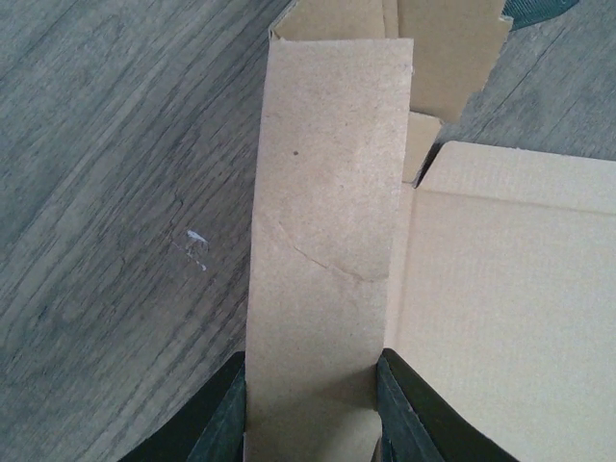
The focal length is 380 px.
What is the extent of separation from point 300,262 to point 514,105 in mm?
189

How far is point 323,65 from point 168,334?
0.175 meters

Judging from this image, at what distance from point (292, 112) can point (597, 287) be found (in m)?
0.211

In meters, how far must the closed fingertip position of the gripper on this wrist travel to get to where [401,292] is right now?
0.119

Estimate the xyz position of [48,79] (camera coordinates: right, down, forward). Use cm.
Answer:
(-14.8, -8.7, 21.0)

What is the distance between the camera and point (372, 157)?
7.8 cm

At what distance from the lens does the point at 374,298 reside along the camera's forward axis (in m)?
0.079

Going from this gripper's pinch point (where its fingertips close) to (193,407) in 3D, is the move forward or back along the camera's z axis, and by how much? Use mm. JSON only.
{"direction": "back", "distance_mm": 31}

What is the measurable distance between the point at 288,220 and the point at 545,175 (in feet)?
0.615

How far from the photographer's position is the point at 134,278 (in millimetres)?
206

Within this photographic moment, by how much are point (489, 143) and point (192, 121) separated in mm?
165

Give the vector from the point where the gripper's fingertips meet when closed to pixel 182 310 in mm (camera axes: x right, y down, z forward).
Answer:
(-71, 7, 110)

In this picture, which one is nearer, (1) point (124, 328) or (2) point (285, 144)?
(2) point (285, 144)

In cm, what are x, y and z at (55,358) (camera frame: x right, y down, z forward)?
(-14.1, 6.8, 20.4)

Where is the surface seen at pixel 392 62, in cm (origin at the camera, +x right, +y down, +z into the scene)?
(1.7, -3.6, 7.8)

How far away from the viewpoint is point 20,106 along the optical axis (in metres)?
0.209

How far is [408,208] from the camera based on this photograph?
0.205m

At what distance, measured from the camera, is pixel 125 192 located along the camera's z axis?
0.680 feet

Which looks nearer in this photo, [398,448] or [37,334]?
[398,448]

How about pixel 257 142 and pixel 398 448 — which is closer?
pixel 398 448

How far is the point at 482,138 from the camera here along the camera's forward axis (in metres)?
0.207

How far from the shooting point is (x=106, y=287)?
20.6 centimetres

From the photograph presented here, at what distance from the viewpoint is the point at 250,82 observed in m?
0.209

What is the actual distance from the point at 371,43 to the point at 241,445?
0.090 metres

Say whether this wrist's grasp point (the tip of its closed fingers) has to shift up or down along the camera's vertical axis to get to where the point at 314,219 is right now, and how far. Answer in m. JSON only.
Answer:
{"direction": "up", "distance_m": 0.038}
